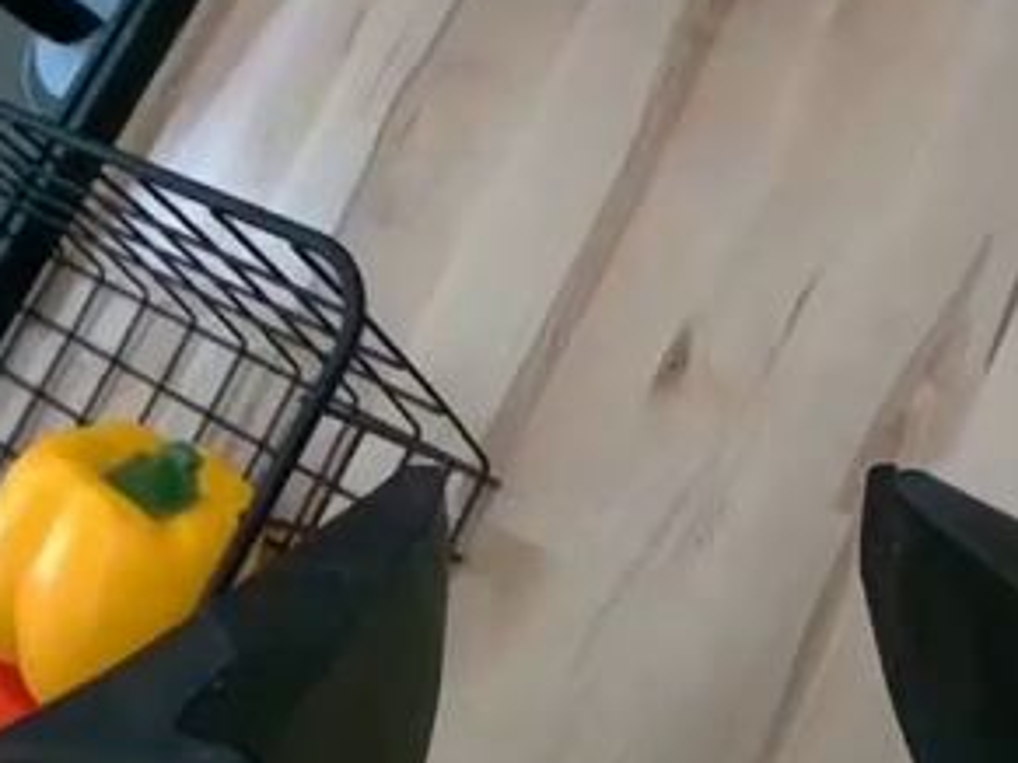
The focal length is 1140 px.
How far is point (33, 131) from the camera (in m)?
0.313
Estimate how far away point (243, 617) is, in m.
0.073
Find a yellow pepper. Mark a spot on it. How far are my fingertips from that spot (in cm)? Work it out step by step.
Where the fingertips would meet: at (660, 513), depth ≈ 11.0 cm
Yellow pepper: at (113, 502), depth ≈ 33.0 cm
Ahead = object depth − fingertip depth = 33.0 − 11.0 = 22.0 cm
Right of the fingertips ≈ -13.9 cm
Down from the fingertips ≈ 3.6 cm
Total distance = √(ahead² + right² + down²) = √(22.0² + (-13.9)² + 3.6²) = 26.3 cm
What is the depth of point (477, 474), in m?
0.354
